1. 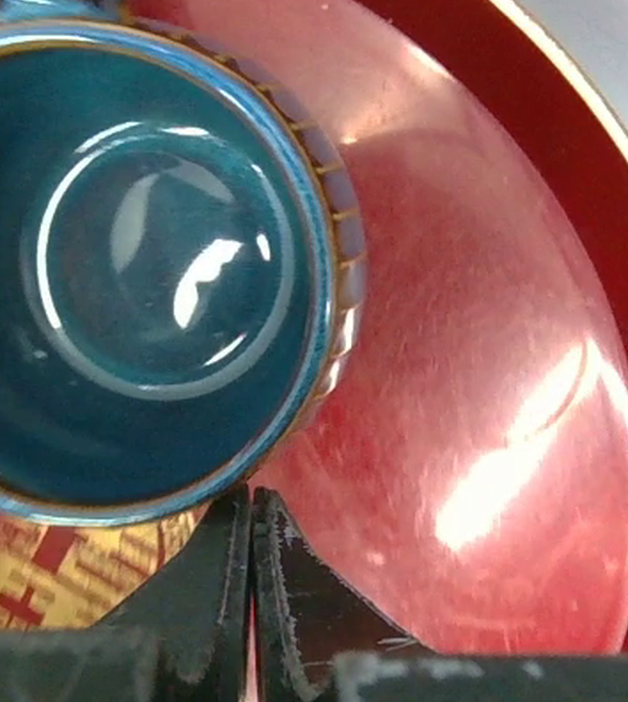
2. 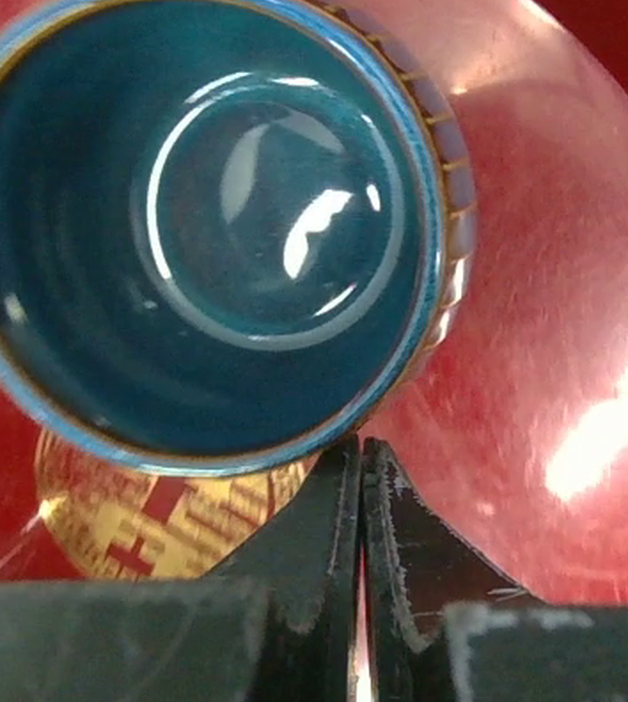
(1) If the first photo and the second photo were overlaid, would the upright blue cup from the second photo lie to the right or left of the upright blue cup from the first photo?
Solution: right
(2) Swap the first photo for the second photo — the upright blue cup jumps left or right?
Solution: right
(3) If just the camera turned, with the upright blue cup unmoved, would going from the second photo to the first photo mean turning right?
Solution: yes
